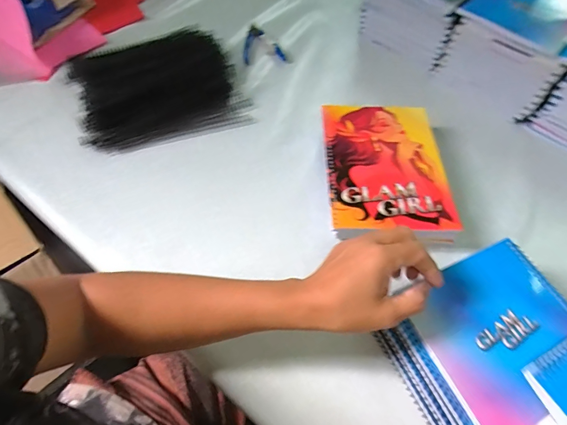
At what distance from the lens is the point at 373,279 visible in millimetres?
291

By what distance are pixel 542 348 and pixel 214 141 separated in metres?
0.446

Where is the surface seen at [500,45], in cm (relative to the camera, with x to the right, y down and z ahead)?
(30.9, -23.9, 52.4)

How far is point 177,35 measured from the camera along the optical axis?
0.611m

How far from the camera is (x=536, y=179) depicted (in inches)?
20.55

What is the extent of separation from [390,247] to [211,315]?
0.155 metres

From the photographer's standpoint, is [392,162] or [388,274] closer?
[388,274]

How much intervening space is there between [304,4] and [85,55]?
411 millimetres

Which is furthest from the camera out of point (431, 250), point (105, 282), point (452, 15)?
point (452, 15)

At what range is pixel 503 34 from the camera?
0.517m

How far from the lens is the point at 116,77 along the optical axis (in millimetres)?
519

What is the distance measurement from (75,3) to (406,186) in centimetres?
64.4

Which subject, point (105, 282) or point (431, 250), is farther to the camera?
point (431, 250)

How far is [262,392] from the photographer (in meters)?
0.354

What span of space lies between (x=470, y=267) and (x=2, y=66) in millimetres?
784

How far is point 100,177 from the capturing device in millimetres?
491

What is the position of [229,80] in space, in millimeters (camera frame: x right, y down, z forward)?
(-84, -204, 568)

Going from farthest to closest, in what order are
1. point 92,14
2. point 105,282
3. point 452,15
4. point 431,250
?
point 92,14 > point 452,15 > point 431,250 > point 105,282

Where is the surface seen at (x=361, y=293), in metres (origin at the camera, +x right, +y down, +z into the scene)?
(0.062, 0.065, 0.291)

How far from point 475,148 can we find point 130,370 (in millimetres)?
581

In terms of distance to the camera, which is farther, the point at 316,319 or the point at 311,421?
the point at 311,421

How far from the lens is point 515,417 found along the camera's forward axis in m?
0.297

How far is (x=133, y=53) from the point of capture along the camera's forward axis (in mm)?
569
